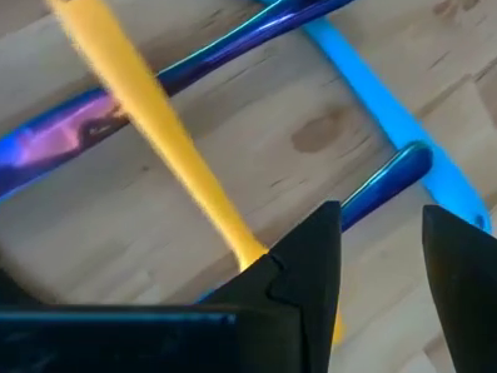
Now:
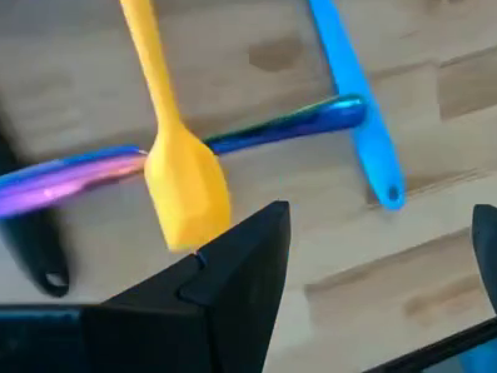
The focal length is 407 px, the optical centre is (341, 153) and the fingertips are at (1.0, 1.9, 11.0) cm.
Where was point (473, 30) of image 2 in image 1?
[496, 29]
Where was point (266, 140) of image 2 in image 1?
[346, 222]
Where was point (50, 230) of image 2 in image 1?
out of view
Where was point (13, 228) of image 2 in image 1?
out of view
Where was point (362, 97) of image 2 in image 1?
[421, 140]
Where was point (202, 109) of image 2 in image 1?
[268, 215]
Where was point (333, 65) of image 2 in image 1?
[379, 119]
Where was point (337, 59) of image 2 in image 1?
[381, 111]
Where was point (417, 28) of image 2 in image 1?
[444, 50]
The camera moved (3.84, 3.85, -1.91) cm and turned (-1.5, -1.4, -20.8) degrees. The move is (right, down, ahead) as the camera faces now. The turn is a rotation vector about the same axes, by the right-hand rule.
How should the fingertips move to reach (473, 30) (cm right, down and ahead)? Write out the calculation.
Match in image 1: (496, 29)
Lens distortion: small
With the camera's turn undone = (496, 29) rotated by (1.5, 1.4, 20.8) degrees = (545, 82)
Disparity in x = 545 - 473 = 72 px
Pixels from centre = 545 - 341 = 204 px
Depth = (focal length * move right - pixels from centre * move ahead) / disparity = (407 * 3.84 - 204 * (-1.91)) / 72 = (1562.88 - (-389.64)) / 72 = 1952.52 / 72 = 27.1 cm
Right of the camera = (x - centre x) * depth / focal length = (473 - 341) * 27.1 / 407 = 8.8 cm
Down from the camera = (y - centre y) * depth / focal length = (30 - 153) * 27.1 / 407 = -8.2 cm
Offset = (right, down, depth) - fingertips = (8.8, -8.2, 27.1) - (1.0, 1.9, 11.0) = (7.8, -10.1, 16.1) cm
Would the fingertips close on that exact spot? no
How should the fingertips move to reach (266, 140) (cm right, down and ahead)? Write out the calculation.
Match in image 1: (346, 222)
Lens distortion: small
With the camera's turn undone = (346, 222) rotated by (1.5, 1.4, 20.8) degrees = (333, 210)
Disparity in y = 210 - 140 = 70 px
Pixels from centre = 210 - 153 = 57 px
Depth = (focal length * move down - pixels from centre * move ahead) / disparity = (407 * 3.85 - 57 * (-1.91)) / 70 = (1566.95 - (-108.87)) / 70 = 1675.82 / 70 = 23.9 cm
Right of the camera = (x - centre x) * depth / focal length = (266 - 341) * 23.9 / 407 = -4.4 cm
Down from the camera = (y - centre y) * depth / focal length = (140 - 153) * 23.9 / 407 = -0.8 cm
Offset = (right, down, depth) - fingertips = (-4.4, -0.8, 23.9) - (1.0, 1.9, 11.0) = (-5.4, -2.7, 12.9) cm
Would the fingertips close on that exact spot? no
